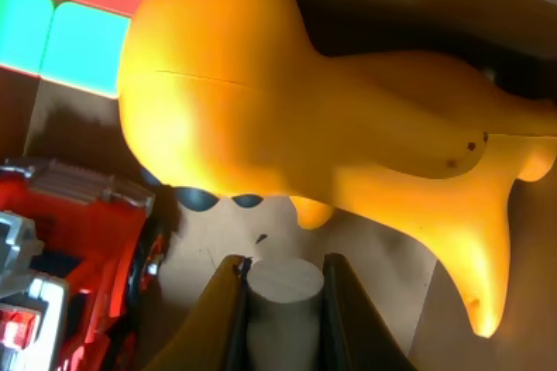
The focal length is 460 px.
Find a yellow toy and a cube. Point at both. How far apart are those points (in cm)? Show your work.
Yellow toy: at (381, 134), depth ≈ 12.0 cm
Cube: at (81, 61), depth ≈ 13.5 cm
Offset in the image plane ≈ 8.8 cm
Depth offset = 13.5 − 12.0 = 1.5 cm
Straight-line distance = √(offset in the image plane² + depth offset²) = √(8.8² + 1.5²) = 8.9 cm
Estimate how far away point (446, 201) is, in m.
0.127
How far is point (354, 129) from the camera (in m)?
0.121
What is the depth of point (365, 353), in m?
0.061
